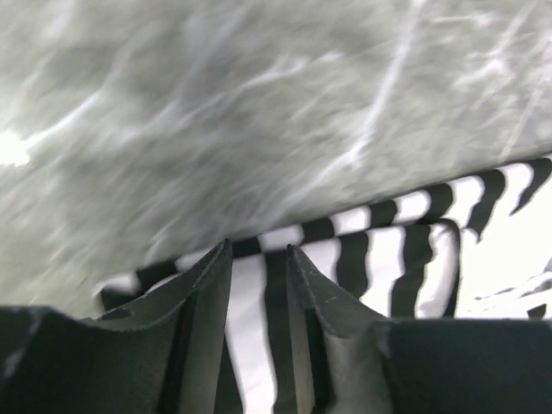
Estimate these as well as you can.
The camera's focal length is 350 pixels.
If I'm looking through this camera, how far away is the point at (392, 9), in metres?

It's about 0.140 metres away.

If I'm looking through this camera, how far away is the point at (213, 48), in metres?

It's about 0.120 metres away.

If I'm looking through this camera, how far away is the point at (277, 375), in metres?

It's about 0.187 metres away.

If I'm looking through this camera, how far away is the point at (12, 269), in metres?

It's about 0.127 metres away.

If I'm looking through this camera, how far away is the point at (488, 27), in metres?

It's about 0.164 metres away.

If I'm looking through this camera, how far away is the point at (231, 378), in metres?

It's about 0.176 metres away.

